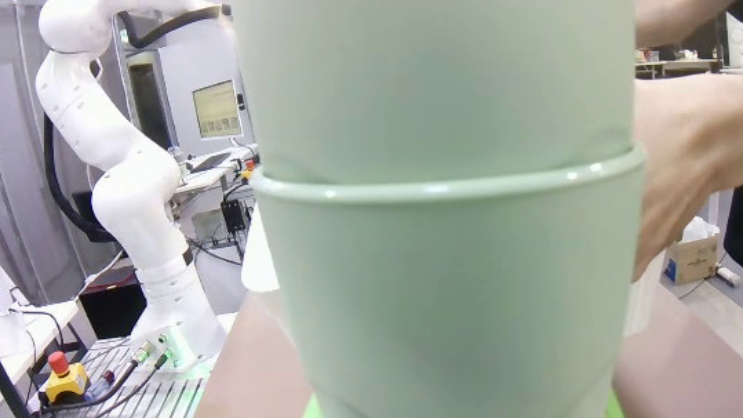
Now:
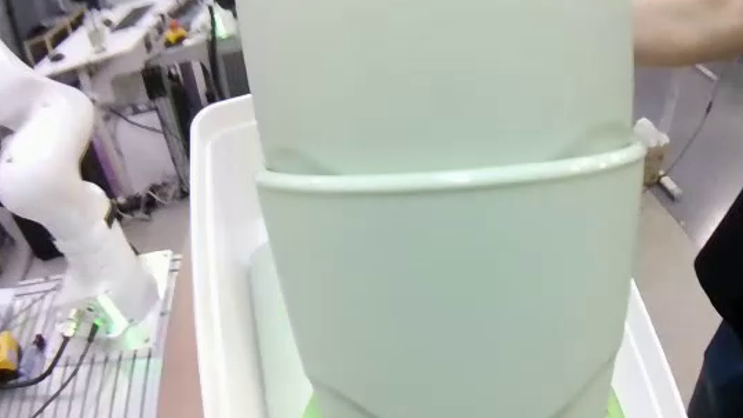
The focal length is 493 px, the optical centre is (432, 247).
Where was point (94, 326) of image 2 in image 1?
[163, 356]
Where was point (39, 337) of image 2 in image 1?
[109, 372]
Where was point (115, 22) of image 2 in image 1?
[194, 166]
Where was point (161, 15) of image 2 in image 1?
[238, 160]
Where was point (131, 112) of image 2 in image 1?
[211, 246]
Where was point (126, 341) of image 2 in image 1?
[191, 373]
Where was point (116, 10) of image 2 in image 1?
[194, 158]
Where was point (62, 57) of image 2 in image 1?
hidden
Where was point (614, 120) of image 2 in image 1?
on the gripper
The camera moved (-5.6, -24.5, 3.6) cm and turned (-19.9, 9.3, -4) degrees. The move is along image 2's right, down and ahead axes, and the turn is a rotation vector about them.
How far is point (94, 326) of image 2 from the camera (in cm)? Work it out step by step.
Match in image 1: (163, 356)
Lens distortion: too large to triangulate
Estimated depth: about 70.5 cm
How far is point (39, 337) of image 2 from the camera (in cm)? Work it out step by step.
Match in image 1: (109, 372)
Lens distortion: too large to triangulate
Estimated depth: about 71.6 cm
